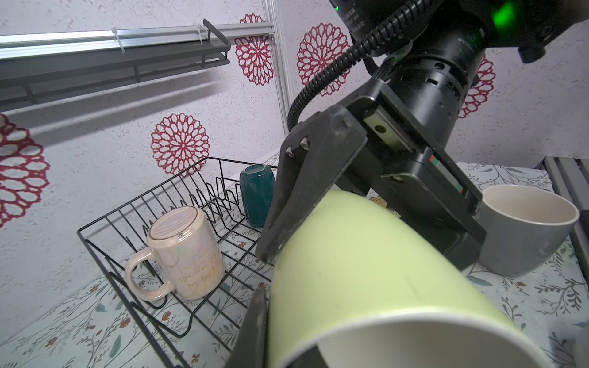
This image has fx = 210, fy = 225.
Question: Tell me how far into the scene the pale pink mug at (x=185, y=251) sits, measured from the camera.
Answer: about 29.0 centimetres

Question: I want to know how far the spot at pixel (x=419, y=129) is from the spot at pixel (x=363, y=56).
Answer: about 4.8 centimetres

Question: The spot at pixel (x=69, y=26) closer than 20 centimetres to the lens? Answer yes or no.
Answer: no

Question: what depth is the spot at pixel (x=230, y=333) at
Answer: about 30.2 centimetres

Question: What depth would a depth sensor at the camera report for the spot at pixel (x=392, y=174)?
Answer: about 11.2 centimetres

